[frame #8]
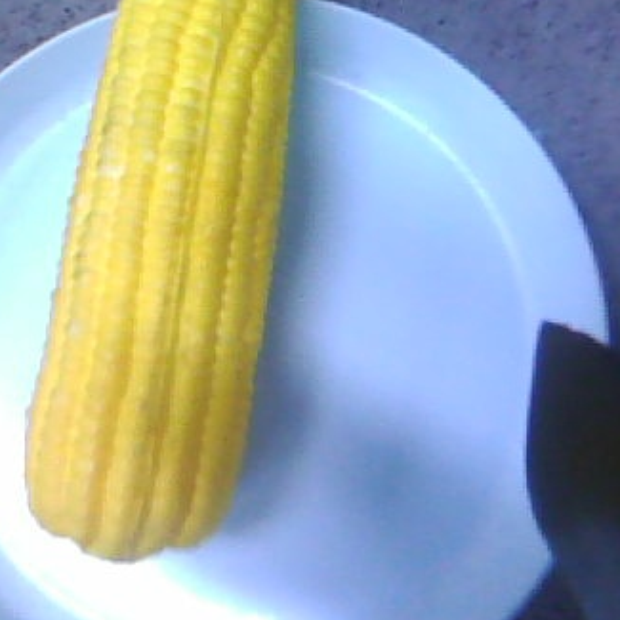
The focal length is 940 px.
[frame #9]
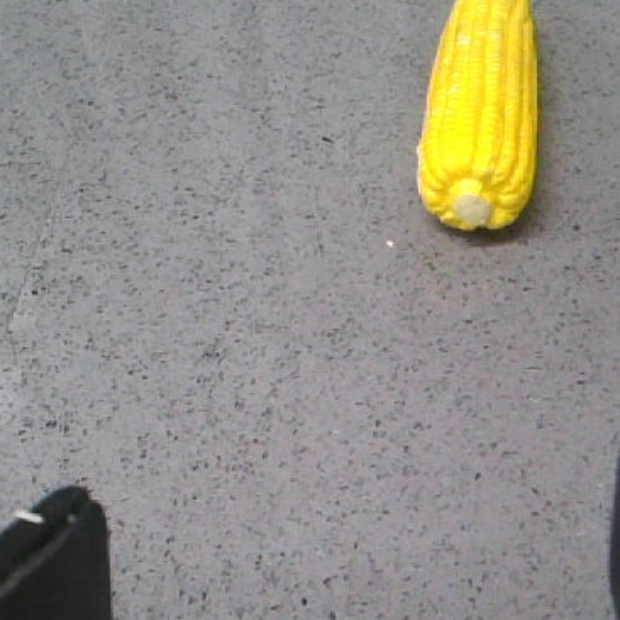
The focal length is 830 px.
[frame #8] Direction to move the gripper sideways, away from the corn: right.
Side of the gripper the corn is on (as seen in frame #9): right
